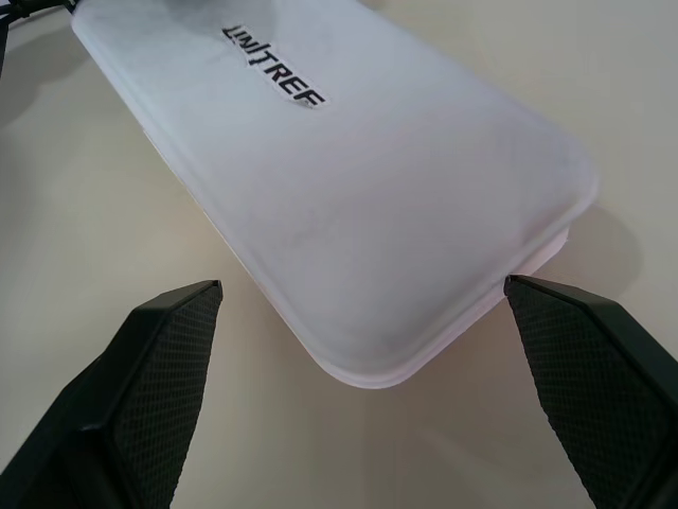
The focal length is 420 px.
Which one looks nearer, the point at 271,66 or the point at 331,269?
the point at 331,269

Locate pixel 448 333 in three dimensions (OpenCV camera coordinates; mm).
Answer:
(27, 18, 96)

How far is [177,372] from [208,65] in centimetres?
11.5

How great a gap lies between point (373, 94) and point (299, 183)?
0.124 ft

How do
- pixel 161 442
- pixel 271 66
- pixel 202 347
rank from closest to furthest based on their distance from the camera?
pixel 161 442 < pixel 202 347 < pixel 271 66

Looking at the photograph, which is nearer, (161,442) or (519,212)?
(161,442)

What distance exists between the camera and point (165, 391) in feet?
0.227

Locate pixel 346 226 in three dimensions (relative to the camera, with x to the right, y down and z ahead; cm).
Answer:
(0.3, -0.7, 10.6)

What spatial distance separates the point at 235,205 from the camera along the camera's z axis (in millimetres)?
120

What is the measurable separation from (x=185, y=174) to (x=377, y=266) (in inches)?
2.65

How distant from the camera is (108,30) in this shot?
0.160 metres

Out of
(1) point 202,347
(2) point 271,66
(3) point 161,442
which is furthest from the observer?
(2) point 271,66

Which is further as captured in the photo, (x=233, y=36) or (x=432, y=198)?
(x=233, y=36)

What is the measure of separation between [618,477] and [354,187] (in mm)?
80

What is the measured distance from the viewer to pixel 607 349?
6.5 centimetres

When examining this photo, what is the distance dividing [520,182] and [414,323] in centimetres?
4.5

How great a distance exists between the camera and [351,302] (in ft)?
0.319

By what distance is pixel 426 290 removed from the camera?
0.312 ft

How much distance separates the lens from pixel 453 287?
0.094m

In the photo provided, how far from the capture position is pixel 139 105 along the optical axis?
0.139 meters

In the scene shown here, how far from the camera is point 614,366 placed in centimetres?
6.4

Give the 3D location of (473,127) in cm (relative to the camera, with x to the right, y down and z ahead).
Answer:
(3.9, -3.5, 11.6)

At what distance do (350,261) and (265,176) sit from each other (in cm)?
4.1
